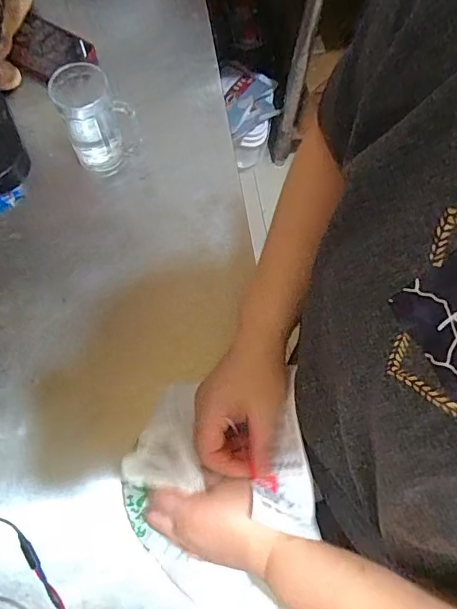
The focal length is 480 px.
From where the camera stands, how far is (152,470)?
1.205 ft

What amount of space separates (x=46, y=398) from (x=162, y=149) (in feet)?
1.233

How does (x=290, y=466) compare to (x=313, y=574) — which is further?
(x=290, y=466)

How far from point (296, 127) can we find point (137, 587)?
1.526 m

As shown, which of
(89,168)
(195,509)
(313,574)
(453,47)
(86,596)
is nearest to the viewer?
(453,47)

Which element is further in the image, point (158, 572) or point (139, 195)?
point (139, 195)

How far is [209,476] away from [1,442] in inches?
11.19

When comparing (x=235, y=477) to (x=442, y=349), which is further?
(x=235, y=477)

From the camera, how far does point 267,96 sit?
5.754 feet

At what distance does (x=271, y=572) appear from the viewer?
34.9 centimetres

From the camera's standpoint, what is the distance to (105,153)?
2.144 ft

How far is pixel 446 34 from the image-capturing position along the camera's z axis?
0.727ft

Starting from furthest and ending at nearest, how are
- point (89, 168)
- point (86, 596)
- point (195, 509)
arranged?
1. point (89, 168)
2. point (86, 596)
3. point (195, 509)

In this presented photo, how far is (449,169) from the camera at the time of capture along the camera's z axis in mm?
222

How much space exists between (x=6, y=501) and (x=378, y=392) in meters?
0.435

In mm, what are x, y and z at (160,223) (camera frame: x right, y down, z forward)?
(-93, -109, 644)

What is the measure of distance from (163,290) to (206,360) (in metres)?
0.105

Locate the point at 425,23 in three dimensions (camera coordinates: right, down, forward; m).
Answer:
(0.090, -0.129, 0.226)

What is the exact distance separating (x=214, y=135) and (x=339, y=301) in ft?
1.619

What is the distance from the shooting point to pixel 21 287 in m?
0.590

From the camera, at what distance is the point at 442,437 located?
24.4 cm

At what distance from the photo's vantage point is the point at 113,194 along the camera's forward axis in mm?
660

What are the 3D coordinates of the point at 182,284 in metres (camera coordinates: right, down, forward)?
(-0.058, -0.025, 0.593)
